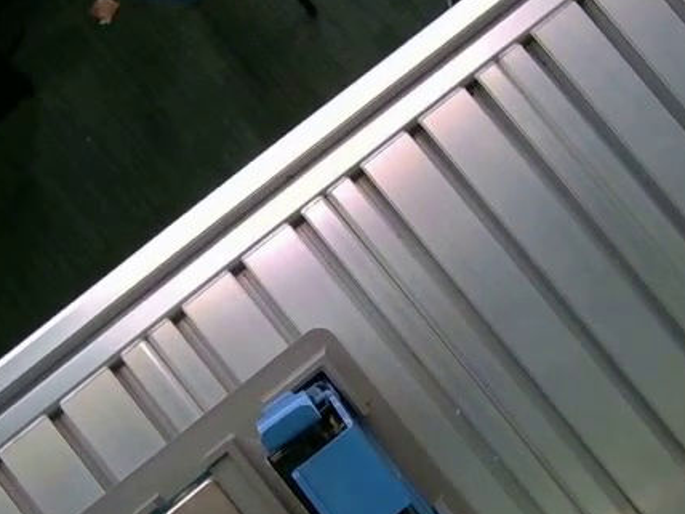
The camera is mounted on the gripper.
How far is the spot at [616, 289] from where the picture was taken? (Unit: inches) 13.0 in
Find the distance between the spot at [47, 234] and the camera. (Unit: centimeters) 113.3 cm
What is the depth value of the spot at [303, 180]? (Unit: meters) 0.338 m
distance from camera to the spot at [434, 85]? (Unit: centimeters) 34.5 cm
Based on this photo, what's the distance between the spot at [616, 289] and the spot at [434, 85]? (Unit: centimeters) 14.5 cm
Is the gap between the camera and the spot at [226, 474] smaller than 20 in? Yes
